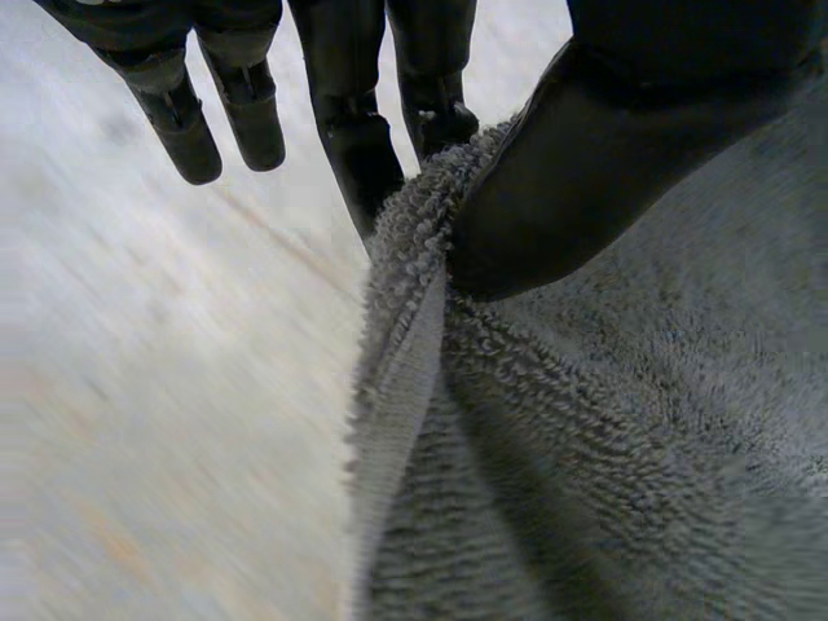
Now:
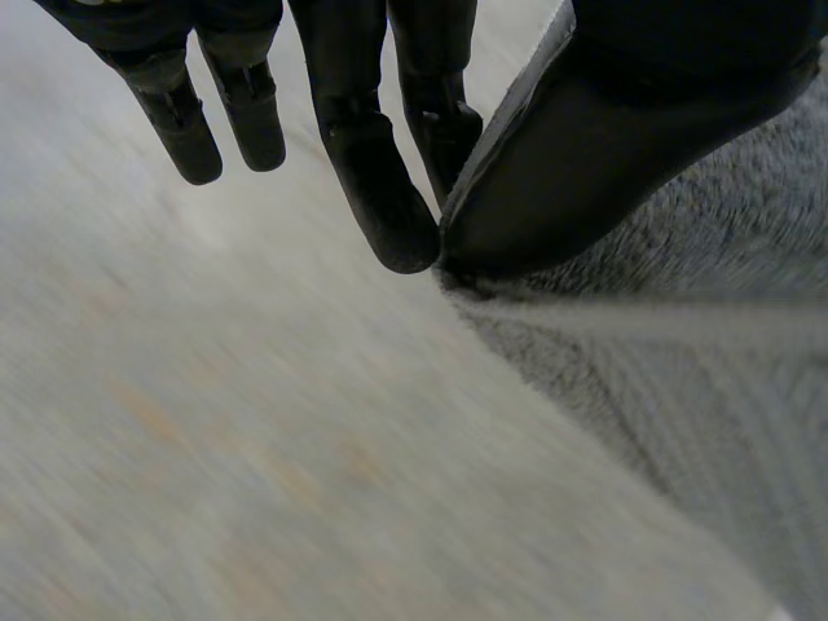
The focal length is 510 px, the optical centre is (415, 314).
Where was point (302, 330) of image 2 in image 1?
[285, 452]
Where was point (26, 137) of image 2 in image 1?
[25, 244]
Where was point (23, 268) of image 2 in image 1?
[5, 379]
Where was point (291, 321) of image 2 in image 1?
[275, 442]
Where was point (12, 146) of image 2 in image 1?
[10, 253]
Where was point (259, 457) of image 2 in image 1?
[231, 595]
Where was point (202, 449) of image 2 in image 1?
[170, 585]
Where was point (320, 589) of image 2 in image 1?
out of view
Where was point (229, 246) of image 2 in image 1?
[217, 359]
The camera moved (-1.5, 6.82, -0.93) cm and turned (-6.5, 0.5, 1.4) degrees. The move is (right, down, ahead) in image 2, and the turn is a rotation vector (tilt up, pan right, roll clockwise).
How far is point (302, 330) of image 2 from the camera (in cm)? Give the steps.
Same point in image 1: (285, 452)
Lens distortion: small
Corrected for the turn = (285, 452) rotated by (6.5, -0.5, -1.4) degrees = (286, 395)
Shift in y = 395 - 330 = 65 px
Pixels from centre = 395 - 314 = 81 px
Depth = (focal length * move down - pixels from centre * move ahead) / shift = (510 * 6.82 - 81 * (-0.93)) / 65 = (3478.2 - (-75.33)) / 65 = 3553.53 / 65 = 54.7 cm
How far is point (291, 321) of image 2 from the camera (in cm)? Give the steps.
Same point in image 1: (275, 442)
Lens distortion: small
Corrected for the turn = (275, 442) rotated by (6.5, -0.5, -1.4) degrees = (276, 386)
Shift in y = 386 - 321 = 65 px
Pixels from centre = 386 - 314 = 72 px
Depth = (focal length * move down - pixels from centre * move ahead) / shift = (510 * 6.82 - 72 * (-0.93)) / 65 = (3478.2 - (-66.96)) / 65 = 3545.16 / 65 = 54.5 cm
